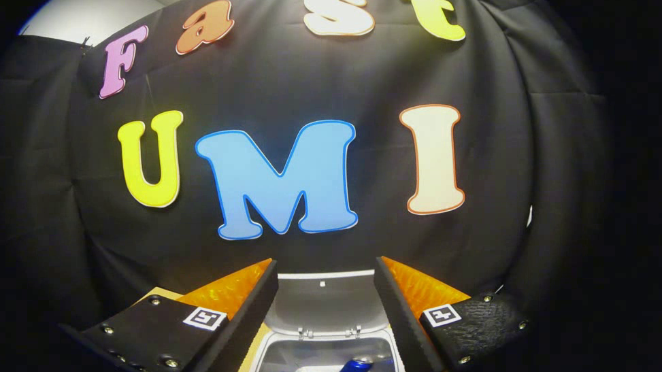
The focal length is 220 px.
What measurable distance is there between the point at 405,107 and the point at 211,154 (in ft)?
1.522

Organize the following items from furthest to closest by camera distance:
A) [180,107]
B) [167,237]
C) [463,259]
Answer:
[463,259], [167,237], [180,107]

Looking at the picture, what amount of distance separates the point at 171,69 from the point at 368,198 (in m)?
0.636

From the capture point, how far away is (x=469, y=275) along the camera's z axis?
55.7cm

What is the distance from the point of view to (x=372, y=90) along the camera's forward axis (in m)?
0.448

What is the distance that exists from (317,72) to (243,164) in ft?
0.935

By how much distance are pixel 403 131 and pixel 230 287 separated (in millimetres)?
481

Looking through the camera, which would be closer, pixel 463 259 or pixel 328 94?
pixel 328 94

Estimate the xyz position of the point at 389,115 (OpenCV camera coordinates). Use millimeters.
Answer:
(135, -180, 465)

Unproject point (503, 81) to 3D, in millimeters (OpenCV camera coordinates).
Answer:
(541, -350, 444)

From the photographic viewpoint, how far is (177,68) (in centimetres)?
37.7

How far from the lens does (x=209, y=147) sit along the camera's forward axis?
0.430m

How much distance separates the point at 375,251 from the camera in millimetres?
533

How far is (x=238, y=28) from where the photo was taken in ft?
1.218

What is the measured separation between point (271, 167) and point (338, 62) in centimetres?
31.4

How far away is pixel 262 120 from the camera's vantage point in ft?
1.429

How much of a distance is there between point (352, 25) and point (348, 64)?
0.489 ft

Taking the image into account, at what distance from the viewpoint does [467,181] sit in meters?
0.506

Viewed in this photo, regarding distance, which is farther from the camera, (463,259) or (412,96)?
(463,259)

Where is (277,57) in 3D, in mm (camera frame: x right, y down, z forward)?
(-122, -330, 408)

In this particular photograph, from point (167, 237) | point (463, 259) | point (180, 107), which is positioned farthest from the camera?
point (463, 259)

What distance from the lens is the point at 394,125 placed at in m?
0.470
